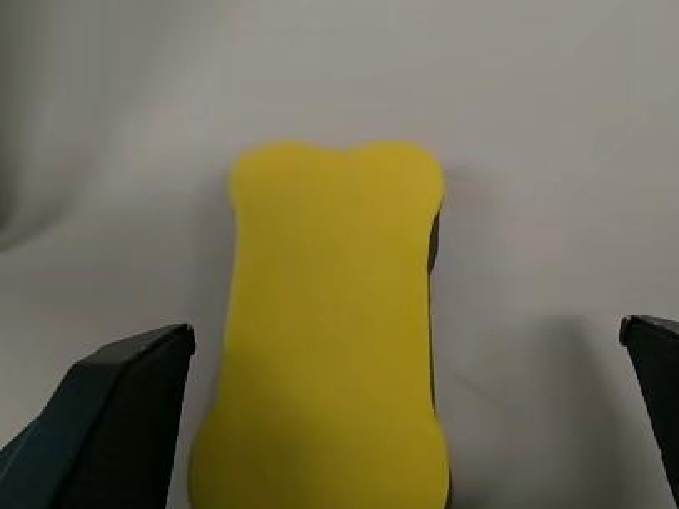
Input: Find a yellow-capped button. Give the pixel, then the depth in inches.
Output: Yellow-capped button not found.
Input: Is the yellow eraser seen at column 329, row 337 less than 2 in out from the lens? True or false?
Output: False.
